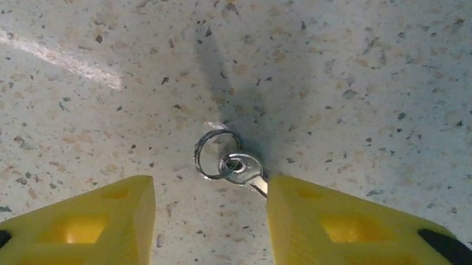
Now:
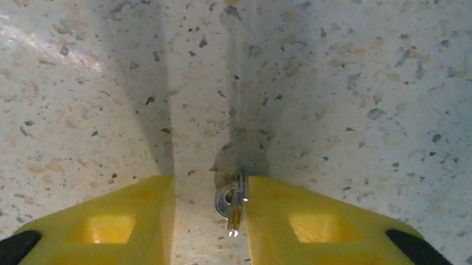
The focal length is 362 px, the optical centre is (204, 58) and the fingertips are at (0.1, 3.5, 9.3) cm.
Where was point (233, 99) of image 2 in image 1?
[232, 80]
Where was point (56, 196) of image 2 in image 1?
[84, 164]
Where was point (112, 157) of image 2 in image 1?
[133, 130]
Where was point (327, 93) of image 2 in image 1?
[308, 76]
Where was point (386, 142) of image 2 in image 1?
[360, 119]
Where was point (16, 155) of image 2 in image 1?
[54, 126]
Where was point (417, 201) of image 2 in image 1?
[389, 173]
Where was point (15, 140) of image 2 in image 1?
[54, 113]
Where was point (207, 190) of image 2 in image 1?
[211, 160]
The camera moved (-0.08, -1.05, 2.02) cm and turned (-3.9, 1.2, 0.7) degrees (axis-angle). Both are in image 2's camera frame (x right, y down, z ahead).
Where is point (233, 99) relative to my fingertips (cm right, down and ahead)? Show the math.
Same point in image 1: (232, 80)
Lens distortion: small
Without the rotation = (232, 80) rotated by (3.9, -1.2, -0.7) degrees = (224, 55)
Disparity in y = 55 - 99 = -44 px
Pixels from centre = 55 - 58 = -3 px
Depth = (focal length × move down - pixels from centre × move ahead) / disparity = (362 × (-1.05) - (-3) × 2.02) / (-44) = (-380.1 - (-6.06)) / (-44) = -374.04 / (-44) = 8.5 cm
Right of the camera = (x - centre x) × depth / focal length = (233 - 204) × 8.5 / 362 = 0.7 cm
Down from the camera = (y - centre y) × depth / focal length = (99 - 58) × 8.5 / 362 = 1.0 cm
Offset = (right, down, depth) - fingertips = (0.7, 1.0, 8.5) - (0.1, 3.5, 9.3) = (0.6, -2.5, -0.8) cm
Would closing now pinch that exact spot? no
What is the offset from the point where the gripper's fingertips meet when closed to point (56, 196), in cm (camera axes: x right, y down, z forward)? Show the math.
Same point in image 1: (84, 164)
Lens distortion: small
Without the rotation = (84, 164) rotated by (3.9, -1.2, -0.7) degrees = (79, 140)
Disparity in y = 140 - 196 = -56 px
Pixels from centre = 140 - 58 = 82 px
Depth = (focal length × move down - pixels from centre × move ahead) / disparity = (362 × (-1.05) - 82 × 2.02) / (-56) = (-380.1 - 165.64) / (-56) = -545.74 / (-56) = 9.7 cm
Right of the camera = (x - centre x) × depth / focal length = (56 - 204) × 9.7 / 362 = -4.0 cm
Down from the camera = (y - centre y) × depth / focal length = (196 - 58) × 9.7 / 362 = 3.7 cm
Offset = (right, down, depth) - fingertips = (-4.0, 3.7, 9.7) - (0.1, 3.5, 9.3) = (-4.1, 0.2, 0.4) cm
Would closing now pinch that exact spot? maybe
